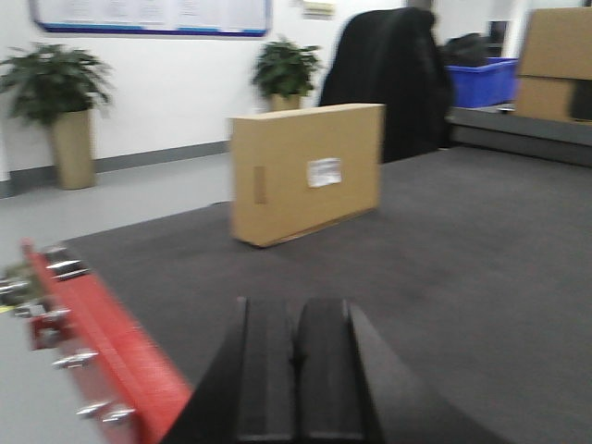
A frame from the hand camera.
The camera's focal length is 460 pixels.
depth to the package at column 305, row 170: 64.2 cm
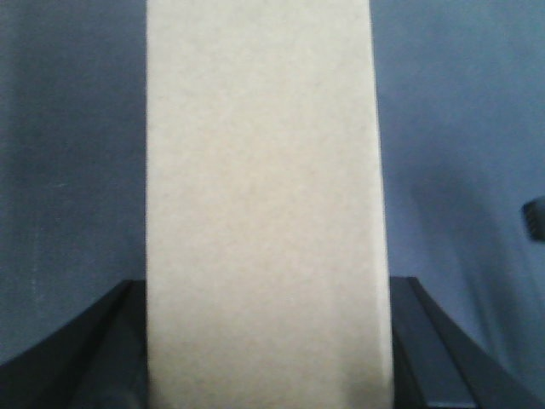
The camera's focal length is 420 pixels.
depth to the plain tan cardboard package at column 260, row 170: 8.1 cm
